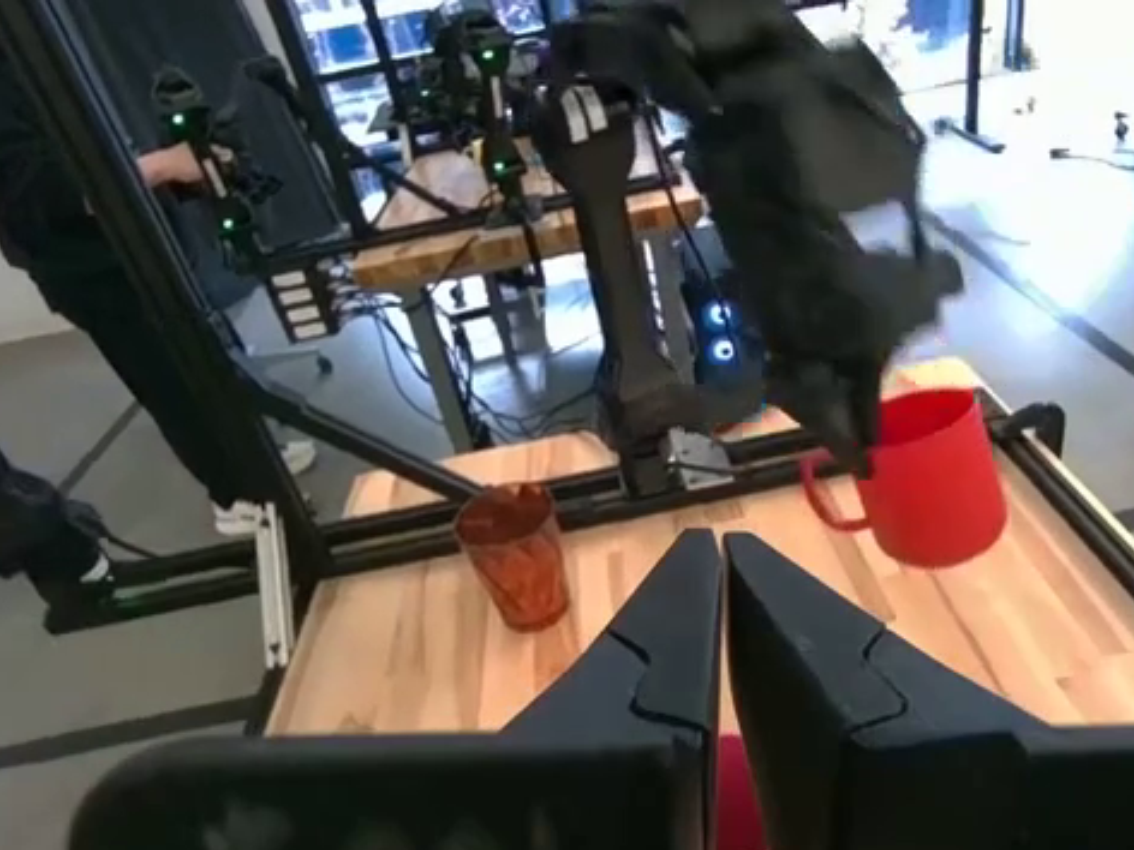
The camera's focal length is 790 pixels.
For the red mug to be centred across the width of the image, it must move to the left.
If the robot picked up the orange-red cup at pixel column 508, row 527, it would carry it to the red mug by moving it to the right in the frame.
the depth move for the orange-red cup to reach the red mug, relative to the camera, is closer
